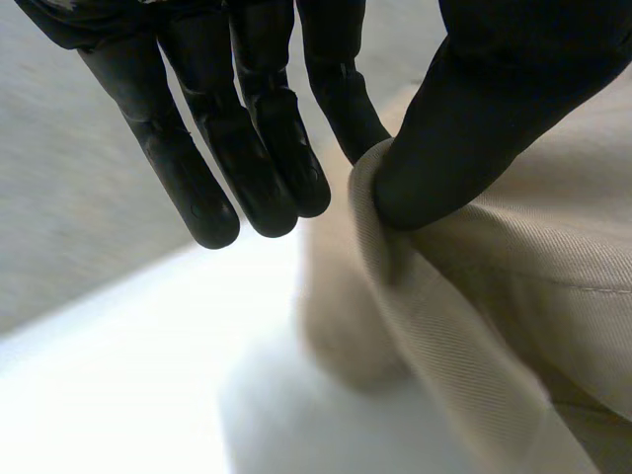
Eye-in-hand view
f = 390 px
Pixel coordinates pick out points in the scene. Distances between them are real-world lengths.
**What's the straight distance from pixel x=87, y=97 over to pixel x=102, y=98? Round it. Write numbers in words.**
two centimetres

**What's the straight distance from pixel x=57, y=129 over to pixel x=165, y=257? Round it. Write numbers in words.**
twenty-four centimetres

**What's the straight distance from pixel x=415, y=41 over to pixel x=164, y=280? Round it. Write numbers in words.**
sixty-four centimetres

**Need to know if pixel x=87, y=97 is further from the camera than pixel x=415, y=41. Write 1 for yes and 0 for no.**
0

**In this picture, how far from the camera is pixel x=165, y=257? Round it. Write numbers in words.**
sixty-three centimetres

